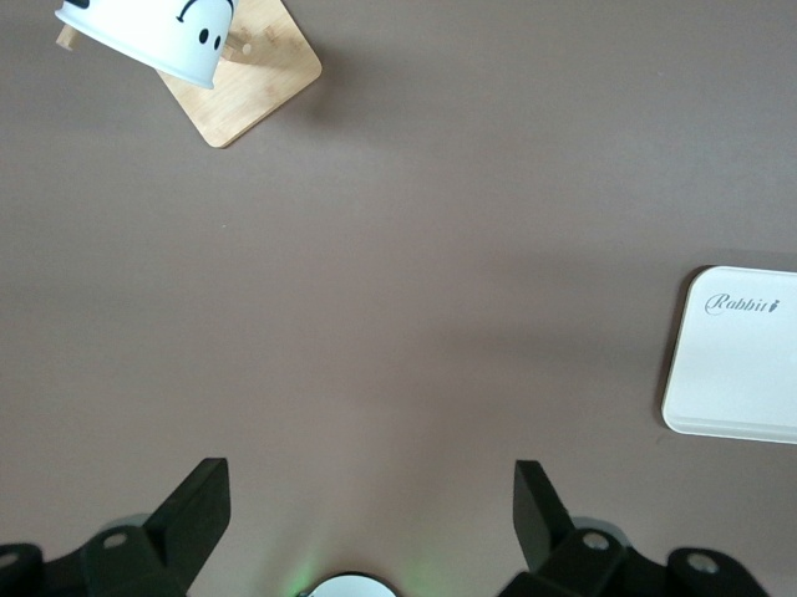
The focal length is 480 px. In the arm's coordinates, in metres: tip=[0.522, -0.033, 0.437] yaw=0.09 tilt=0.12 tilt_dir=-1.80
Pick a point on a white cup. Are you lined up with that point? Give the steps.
White cup: pixel (176, 36)
Going straight down, the gripper lands at: (407, 282)
Error right in the picture ~ -0.129 m
Error up in the picture ~ 0.197 m
Picture right, in the arm's axes = (cos(yaw), sin(yaw)) = (cos(0.09), sin(0.09)) = (0.996, 0.090)
Picture up, in the arm's axes = (-sin(yaw), cos(yaw)) = (-0.090, 0.996)
Move = error right * picture right + error up * picture up = -0.129 * (0.996, 0.090) + 0.197 * (-0.090, 0.996) = (-0.146, 0.185) m
Target = tip + move = (0.522, -0.033) + (-0.146, 0.185) = (0.376, 0.152) m
Distance to move = sqrt((-0.146)**2 + 0.185**2) = 0.236 m
Lined up (within 0.02 m)? 0.236 >= 0.02, so no
